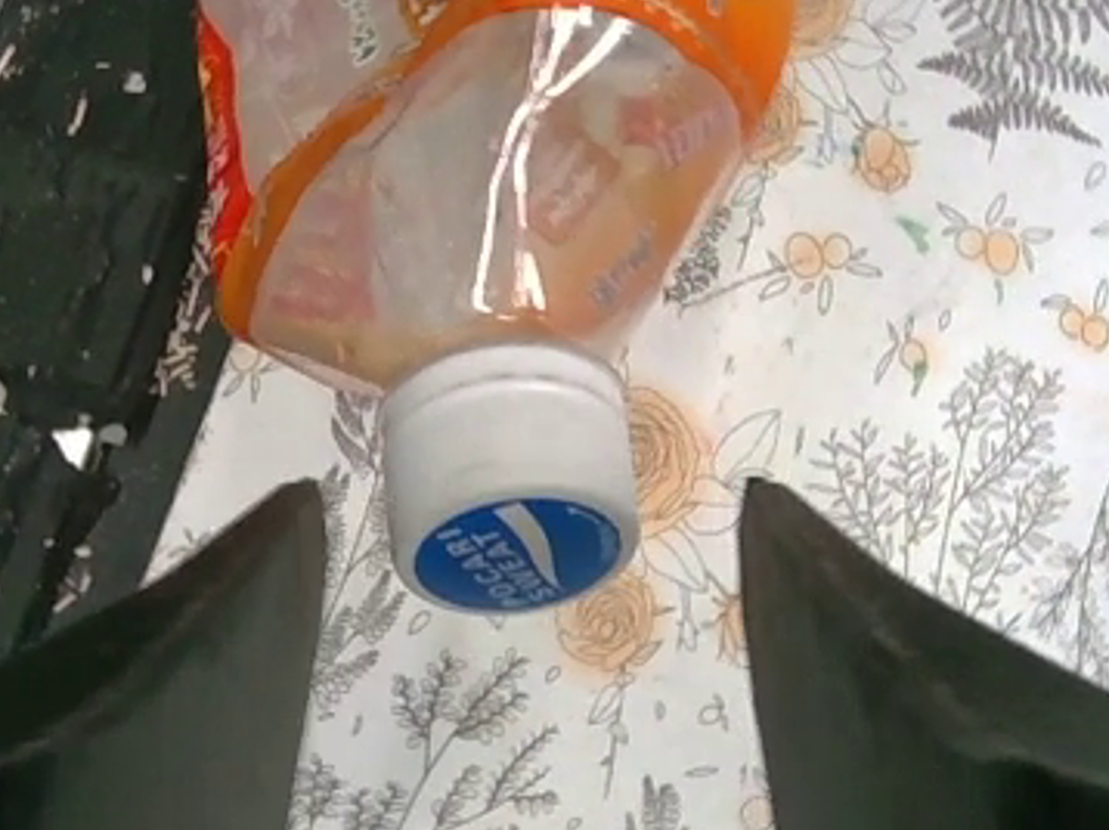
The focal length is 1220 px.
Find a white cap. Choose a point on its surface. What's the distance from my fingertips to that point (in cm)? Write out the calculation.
Where the fingertips would meet: pixel (535, 511), depth ≈ 14.9 cm
White cap: pixel (506, 456), depth ≈ 13.5 cm
Ahead = object depth − fingertip depth = 13.5 − 14.9 = -1.4 cm
Right of the fingertips ≈ -0.3 cm
Down from the fingertips ≈ -0.8 cm
Distance = √(ahead² + right² + down²) = √((-1.4)² + (-0.3)² + (-0.8)²) = 1.6 cm
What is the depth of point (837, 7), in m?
0.359
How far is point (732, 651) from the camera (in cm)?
32.2
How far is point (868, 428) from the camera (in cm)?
33.9
